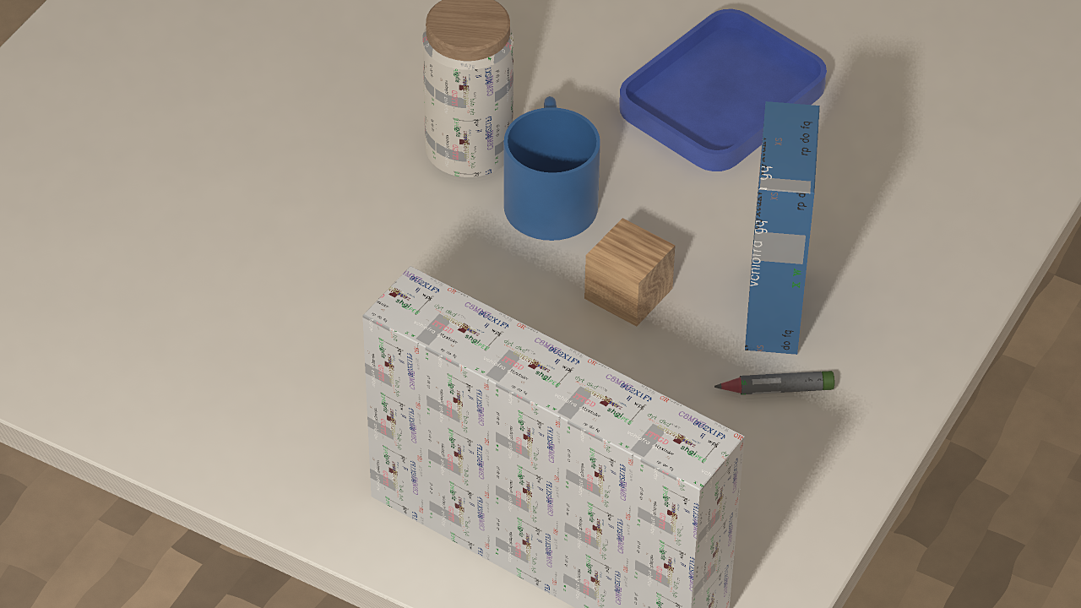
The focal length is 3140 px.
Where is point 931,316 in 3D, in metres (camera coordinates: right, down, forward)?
(0.316, 0.010, 2.544)

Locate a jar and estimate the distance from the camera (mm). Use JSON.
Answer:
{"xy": [467, 85], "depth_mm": 2559}

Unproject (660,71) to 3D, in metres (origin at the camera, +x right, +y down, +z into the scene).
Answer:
(0.104, -0.202, 2.727)

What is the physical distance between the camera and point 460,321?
2.254 m

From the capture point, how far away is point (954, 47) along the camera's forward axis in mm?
2759

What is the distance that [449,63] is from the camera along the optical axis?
100.29 inches

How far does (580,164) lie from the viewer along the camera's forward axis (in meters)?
2.624

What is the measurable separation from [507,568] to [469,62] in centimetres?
43.6

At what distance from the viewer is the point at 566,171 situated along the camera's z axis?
8.663ft

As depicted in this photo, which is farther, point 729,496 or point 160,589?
point 160,589

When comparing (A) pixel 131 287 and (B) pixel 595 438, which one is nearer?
(B) pixel 595 438

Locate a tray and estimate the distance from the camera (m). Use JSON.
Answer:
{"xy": [719, 88], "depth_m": 2.717}

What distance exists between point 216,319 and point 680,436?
1.665ft

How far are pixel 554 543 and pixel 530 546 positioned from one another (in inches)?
1.11

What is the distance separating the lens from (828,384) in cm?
248.0

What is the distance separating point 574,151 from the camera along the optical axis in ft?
8.592

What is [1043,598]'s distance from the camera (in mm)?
3439

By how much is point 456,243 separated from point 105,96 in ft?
1.148

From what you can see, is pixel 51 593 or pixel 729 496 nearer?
pixel 729 496
